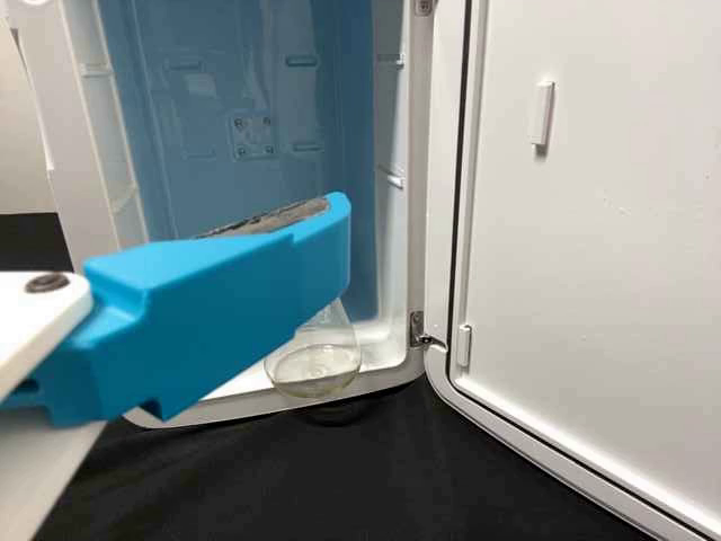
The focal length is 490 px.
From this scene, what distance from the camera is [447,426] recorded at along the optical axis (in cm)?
39.7

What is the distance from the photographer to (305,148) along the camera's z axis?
53.4cm

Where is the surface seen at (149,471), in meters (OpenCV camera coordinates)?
(-0.156, 0.152, 0.375)

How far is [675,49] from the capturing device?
0.237m

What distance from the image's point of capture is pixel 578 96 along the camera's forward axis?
0.277m

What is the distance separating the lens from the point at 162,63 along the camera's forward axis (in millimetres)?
469

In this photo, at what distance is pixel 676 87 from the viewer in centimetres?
23.8

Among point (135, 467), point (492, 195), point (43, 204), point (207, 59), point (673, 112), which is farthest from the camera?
point (43, 204)

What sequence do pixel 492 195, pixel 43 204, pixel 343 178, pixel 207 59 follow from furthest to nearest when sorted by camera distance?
1. pixel 43 204
2. pixel 343 178
3. pixel 207 59
4. pixel 492 195

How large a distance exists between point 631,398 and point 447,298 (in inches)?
5.45

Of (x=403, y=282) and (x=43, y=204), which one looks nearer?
(x=403, y=282)

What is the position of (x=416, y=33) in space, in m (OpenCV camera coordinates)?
(0.041, -0.163, 0.338)

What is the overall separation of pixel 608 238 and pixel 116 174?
12.89 inches

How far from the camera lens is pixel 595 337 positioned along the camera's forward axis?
0.973 feet

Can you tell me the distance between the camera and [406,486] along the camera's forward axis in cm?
34.8

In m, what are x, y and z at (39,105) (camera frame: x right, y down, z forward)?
(-0.193, -0.102, 0.304)

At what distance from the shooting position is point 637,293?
270mm

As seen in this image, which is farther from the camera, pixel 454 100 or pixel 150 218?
pixel 150 218

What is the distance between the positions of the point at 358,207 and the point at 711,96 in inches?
12.53

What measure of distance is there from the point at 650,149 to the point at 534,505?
0.232 m

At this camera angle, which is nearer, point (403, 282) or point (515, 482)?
point (515, 482)

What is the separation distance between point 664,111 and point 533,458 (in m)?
0.240

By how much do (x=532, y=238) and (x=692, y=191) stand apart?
92mm
